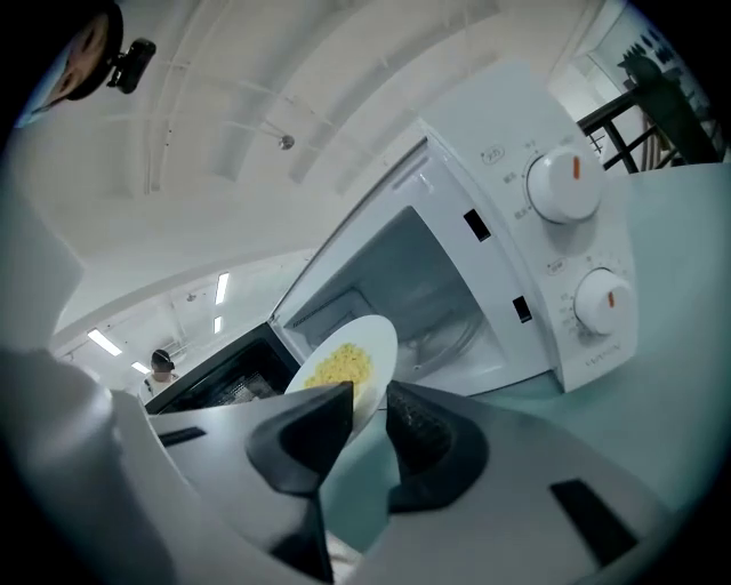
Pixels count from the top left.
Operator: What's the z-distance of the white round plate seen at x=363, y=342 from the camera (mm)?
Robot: Roughly 145 mm
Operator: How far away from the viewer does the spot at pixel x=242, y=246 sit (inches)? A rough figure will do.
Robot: Roughly 78 in
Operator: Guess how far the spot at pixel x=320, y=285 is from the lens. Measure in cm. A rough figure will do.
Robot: Roughly 20 cm
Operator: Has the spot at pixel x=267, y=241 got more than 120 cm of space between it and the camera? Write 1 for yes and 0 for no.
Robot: 1
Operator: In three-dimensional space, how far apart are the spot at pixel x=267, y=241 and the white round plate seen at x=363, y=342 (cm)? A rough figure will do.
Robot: Roughly 277 cm
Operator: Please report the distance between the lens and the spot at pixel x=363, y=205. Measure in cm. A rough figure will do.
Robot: Roughly 14 cm
